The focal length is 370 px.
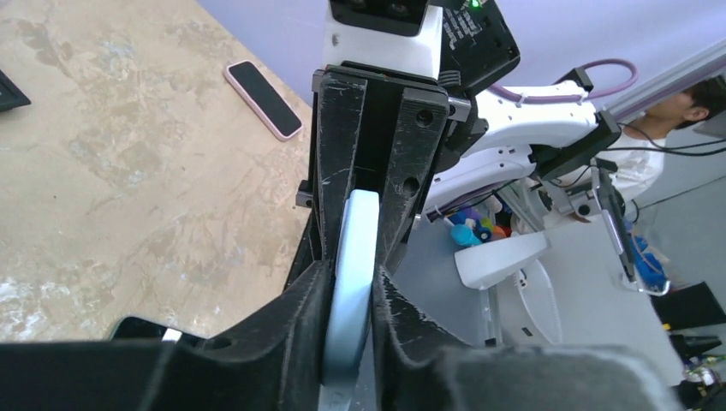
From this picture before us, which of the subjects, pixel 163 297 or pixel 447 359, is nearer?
pixel 447 359

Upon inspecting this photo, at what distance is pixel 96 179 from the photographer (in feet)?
1.28

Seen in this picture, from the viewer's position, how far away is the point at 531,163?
19.26 inches

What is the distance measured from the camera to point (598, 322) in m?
2.06

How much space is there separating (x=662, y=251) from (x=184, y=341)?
3128 mm

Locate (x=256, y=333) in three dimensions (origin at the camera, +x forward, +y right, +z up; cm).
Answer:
(7.8, -2.4, -2.7)

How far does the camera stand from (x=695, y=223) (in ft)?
8.19

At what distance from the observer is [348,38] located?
0.17 m

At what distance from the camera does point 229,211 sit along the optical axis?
498 millimetres

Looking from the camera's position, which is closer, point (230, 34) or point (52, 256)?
point (52, 256)

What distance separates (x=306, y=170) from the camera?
2.144 feet

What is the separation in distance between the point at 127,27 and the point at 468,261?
77.8 cm

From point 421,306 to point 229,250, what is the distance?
15.55 inches

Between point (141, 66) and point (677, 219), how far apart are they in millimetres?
3274

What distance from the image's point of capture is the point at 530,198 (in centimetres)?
143.0

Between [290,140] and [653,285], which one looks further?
[653,285]

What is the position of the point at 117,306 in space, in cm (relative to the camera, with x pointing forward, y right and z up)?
(35.5, -24.5, -9.5)
